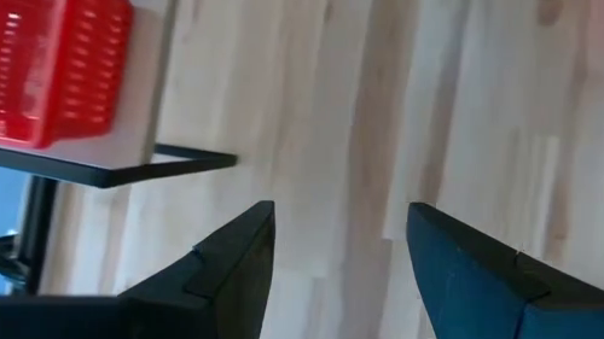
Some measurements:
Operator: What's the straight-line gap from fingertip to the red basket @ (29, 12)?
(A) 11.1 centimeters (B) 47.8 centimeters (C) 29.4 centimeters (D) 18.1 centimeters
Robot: (C)
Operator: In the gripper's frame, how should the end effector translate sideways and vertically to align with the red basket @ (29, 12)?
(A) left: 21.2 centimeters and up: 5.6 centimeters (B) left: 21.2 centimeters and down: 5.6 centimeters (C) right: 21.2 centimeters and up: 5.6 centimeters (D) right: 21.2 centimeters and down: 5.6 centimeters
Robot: (A)
